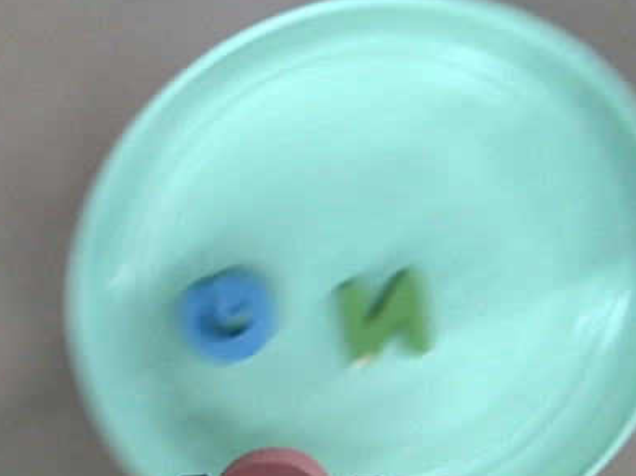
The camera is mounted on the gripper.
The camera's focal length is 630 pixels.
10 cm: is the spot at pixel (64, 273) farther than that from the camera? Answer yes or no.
Yes.
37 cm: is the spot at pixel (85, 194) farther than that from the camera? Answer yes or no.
No.
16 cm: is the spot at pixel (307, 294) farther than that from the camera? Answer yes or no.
Yes.
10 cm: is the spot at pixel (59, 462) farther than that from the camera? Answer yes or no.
Yes.
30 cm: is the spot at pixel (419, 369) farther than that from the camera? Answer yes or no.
No.
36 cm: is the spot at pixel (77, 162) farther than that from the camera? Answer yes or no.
No.
